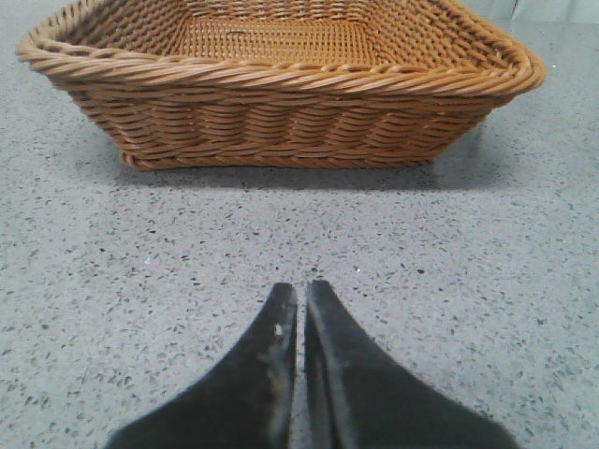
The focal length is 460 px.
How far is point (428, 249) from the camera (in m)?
0.205
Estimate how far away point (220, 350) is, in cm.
15.5
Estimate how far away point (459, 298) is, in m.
0.181
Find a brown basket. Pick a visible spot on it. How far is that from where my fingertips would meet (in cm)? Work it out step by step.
Where the fingertips would meet: pixel (298, 336), depth ≈ 11.6 cm
Brown basket: pixel (284, 83), depth ≈ 18.9 cm
Ahead = object depth − fingertip depth = 18.9 − 11.6 = 7.3 cm
Right of the fingertips ≈ -0.6 cm
Down from the fingertips ≈ -8.3 cm
Distance = √(ahead² + right² + down²) = √(7.3² + (-0.6)² + (-8.3)²) = 11.1 cm
